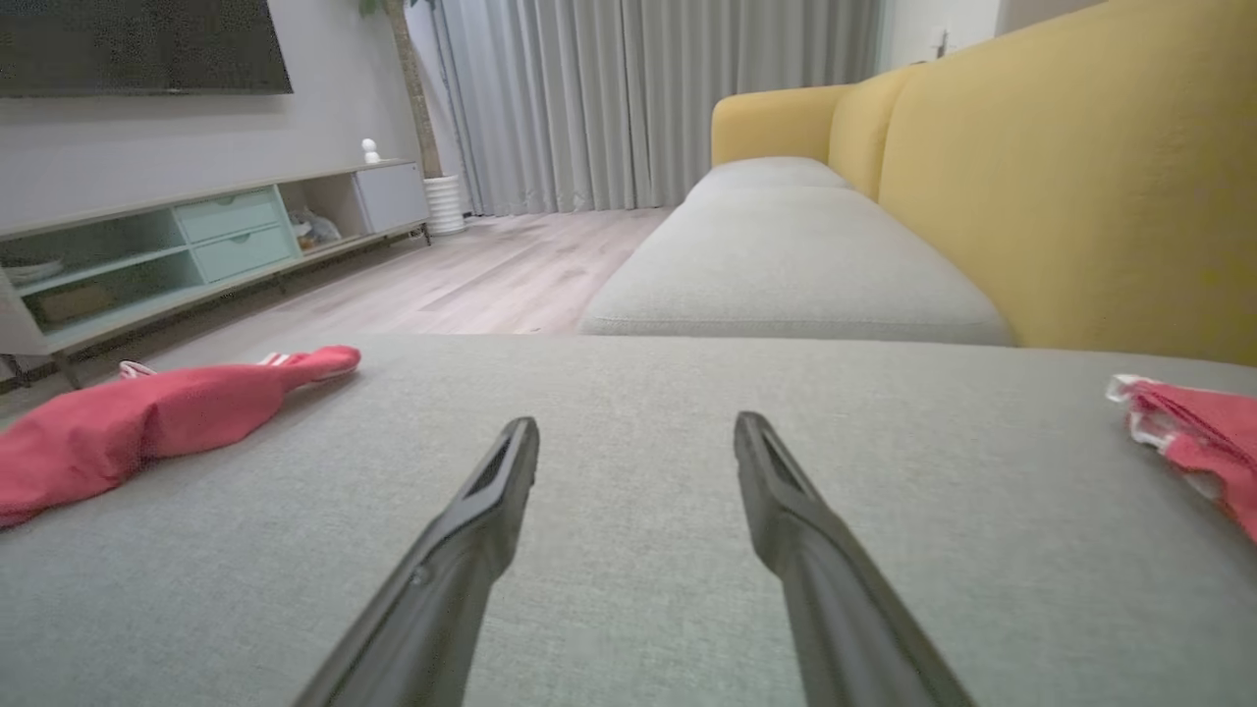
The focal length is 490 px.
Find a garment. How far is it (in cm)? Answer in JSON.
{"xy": [148, 418], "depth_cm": 31.0}
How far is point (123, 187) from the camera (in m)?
1.757
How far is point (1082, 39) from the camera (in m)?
0.519
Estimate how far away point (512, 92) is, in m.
3.457
